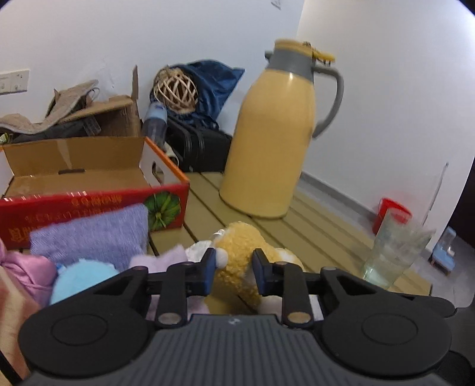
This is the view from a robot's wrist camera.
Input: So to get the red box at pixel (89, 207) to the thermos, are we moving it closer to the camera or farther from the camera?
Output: farther
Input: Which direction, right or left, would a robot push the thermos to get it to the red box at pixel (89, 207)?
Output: left
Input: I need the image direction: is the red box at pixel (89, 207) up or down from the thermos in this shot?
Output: down
